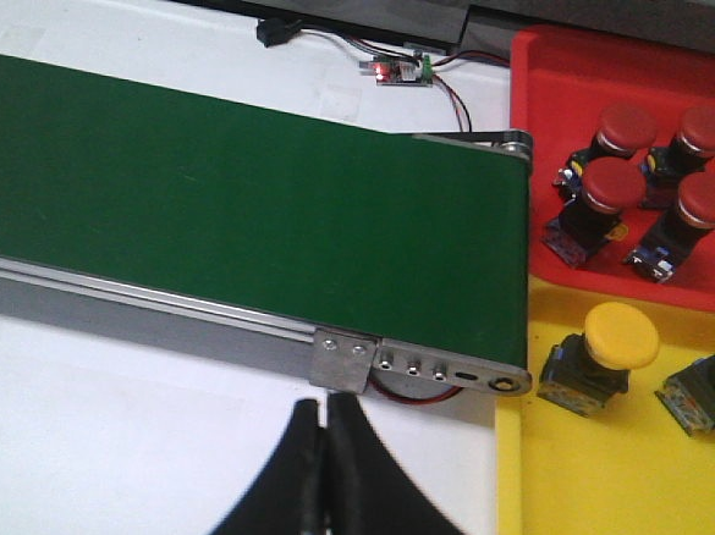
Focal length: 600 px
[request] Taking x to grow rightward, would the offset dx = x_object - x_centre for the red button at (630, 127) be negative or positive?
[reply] positive
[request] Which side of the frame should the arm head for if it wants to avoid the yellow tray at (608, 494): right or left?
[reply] left
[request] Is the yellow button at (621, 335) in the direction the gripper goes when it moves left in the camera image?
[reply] no
